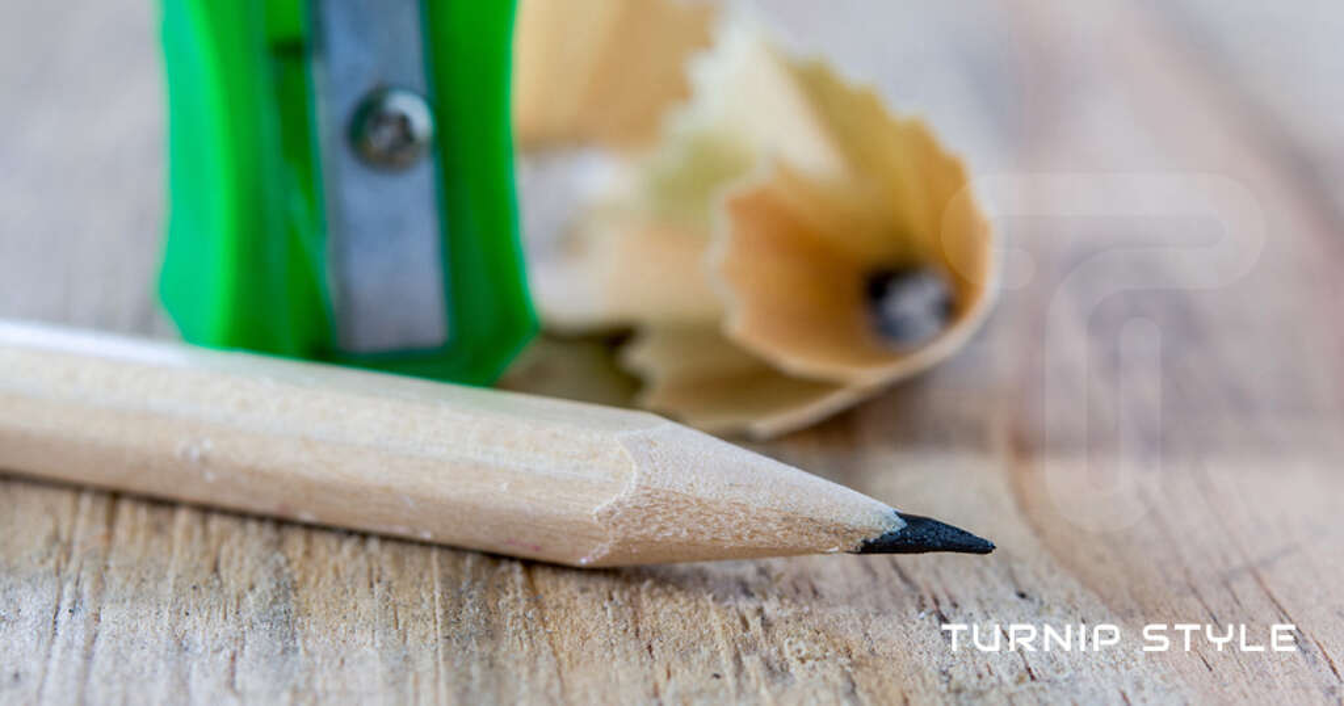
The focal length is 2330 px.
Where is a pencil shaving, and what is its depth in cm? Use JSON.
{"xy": [780, 247], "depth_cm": 12.6}
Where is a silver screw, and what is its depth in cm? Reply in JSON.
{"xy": [391, 127], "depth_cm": 11.6}
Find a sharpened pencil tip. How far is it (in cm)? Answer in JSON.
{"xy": [925, 539], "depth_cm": 9.7}
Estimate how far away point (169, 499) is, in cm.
10.8
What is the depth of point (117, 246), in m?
0.14
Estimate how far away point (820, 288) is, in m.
0.13
